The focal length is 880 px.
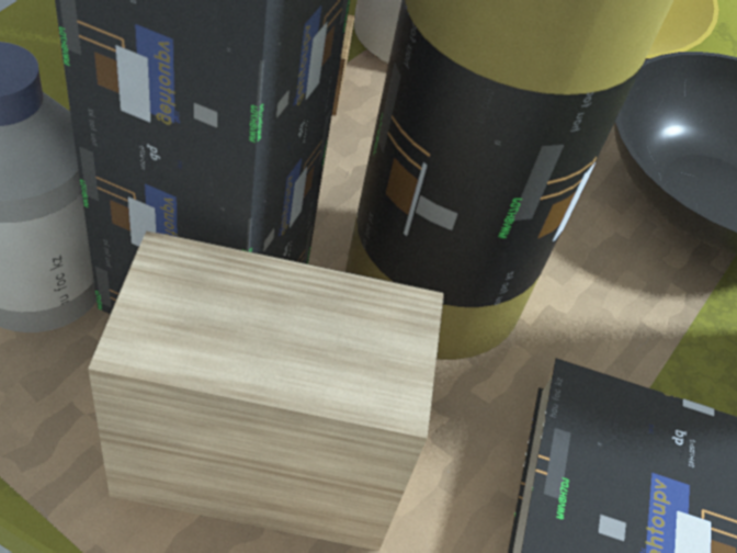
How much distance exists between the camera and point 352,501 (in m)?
0.310

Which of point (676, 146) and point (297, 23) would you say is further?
point (676, 146)

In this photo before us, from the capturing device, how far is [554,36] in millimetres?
265

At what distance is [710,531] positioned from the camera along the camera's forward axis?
1.109 ft

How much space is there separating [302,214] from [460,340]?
0.090m

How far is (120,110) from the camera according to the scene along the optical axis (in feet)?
0.953

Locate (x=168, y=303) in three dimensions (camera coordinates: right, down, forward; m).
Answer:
(-0.065, 0.009, 0.287)

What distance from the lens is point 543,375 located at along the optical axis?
15.88 inches

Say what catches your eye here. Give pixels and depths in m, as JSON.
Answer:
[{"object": "bottle", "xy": [12, 191], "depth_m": 0.314}, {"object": "block", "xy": [264, 390], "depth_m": 0.272}]

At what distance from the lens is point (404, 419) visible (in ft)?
0.896

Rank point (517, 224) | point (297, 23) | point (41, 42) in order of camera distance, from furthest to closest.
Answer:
point (41, 42) → point (517, 224) → point (297, 23)

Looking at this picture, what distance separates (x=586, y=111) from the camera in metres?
0.292

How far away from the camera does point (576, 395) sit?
368 millimetres

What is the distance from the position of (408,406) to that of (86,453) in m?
0.145

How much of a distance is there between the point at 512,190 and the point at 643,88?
8.95 inches

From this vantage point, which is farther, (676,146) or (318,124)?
(676,146)

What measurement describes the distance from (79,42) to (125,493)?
0.542 ft

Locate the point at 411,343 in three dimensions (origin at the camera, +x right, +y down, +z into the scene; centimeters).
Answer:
(1.4, 2.2, 29.2)
